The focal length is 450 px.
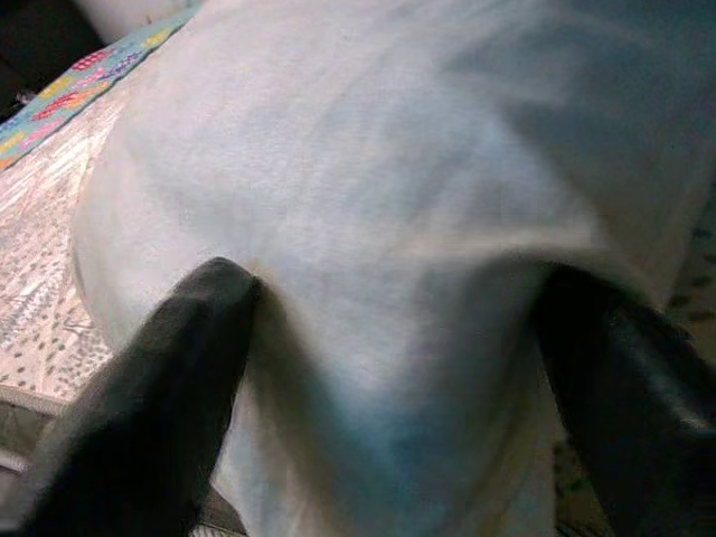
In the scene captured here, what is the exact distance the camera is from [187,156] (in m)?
0.119

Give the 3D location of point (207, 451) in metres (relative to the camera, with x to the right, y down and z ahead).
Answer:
(-0.025, 0.030, 0.076)

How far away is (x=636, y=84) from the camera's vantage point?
0.098 meters

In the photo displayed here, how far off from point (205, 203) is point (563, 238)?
79 millimetres

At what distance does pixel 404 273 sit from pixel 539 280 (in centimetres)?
2.2

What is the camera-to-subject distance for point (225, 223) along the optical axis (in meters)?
0.103

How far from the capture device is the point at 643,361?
6.4cm

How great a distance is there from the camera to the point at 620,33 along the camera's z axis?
0.324ft

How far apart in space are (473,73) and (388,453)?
68 mm

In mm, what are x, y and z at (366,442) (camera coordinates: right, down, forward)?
(1, 30, 78)

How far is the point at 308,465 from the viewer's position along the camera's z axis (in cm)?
9.0

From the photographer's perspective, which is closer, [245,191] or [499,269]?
[499,269]

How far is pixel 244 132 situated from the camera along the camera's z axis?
10.4 cm

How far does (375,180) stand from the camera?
7.9 cm

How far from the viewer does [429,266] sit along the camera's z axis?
0.234 feet

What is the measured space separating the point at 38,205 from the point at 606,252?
32.60 inches

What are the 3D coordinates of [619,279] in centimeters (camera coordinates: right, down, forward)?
(4.1, 0.2, 7.3)

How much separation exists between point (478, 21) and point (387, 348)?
0.212 feet

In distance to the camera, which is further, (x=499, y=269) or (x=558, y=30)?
(x=558, y=30)

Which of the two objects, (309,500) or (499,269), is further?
(309,500)
